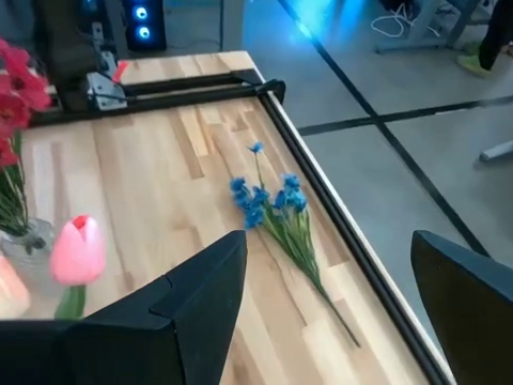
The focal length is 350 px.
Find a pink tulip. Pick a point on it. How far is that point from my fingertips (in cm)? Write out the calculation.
Where the fingertips would meet: at (337, 249), depth: about 10.9 cm
Pink tulip: at (77, 257), depth: about 21.2 cm
Forward = object depth - fingertip depth = 21.2 - 10.9 = 10.3 cm
Right of the fingertips: about -15.0 cm
Down from the fingertips: about 2.3 cm
Straight-line distance = sqrt(forward^2 + right^2 + down^2) = sqrt(10.3^2 + (-15.0)^2 + 2.3^2) = 18.3 cm
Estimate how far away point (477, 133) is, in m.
2.400
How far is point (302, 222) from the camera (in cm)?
60.2
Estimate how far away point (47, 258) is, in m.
0.418
